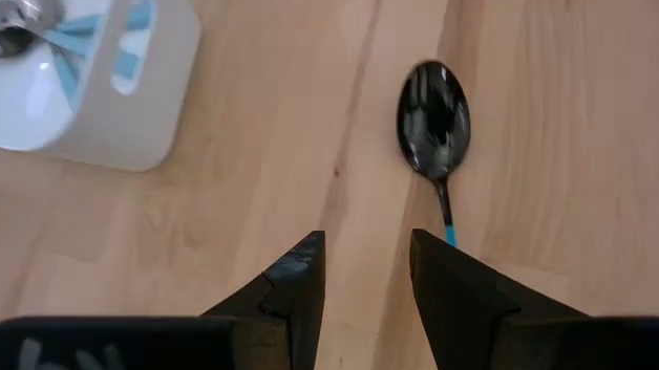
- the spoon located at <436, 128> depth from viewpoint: 18.9 centimetres
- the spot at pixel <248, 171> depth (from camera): 21.3 centimetres
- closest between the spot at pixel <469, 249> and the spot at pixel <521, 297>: The spot at pixel <521, 297>
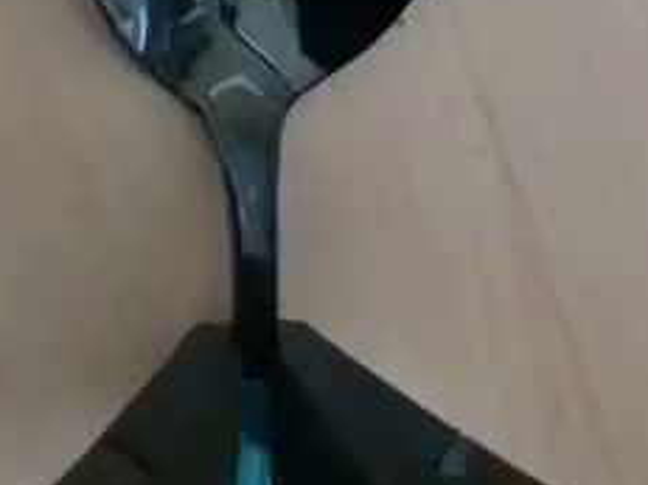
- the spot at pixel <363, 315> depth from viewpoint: 10.2 centimetres
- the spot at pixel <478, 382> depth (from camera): 11.0 centimetres
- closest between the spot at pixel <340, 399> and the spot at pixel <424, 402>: The spot at pixel <340, 399>
